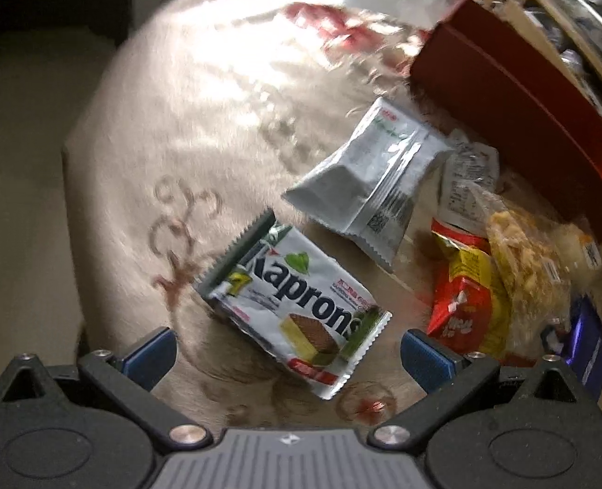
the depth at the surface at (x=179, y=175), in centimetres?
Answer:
Its depth is about 18.5 cm.
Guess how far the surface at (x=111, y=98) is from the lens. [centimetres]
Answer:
The camera is 19.6 cm from the surface at (x=111, y=98).
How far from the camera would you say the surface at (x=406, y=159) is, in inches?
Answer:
It's 8.2 in away.
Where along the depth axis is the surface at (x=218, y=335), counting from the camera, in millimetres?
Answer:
About 159 mm from the camera.
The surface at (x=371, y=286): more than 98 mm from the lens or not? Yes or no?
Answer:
yes
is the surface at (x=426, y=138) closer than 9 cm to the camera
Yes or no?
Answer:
no
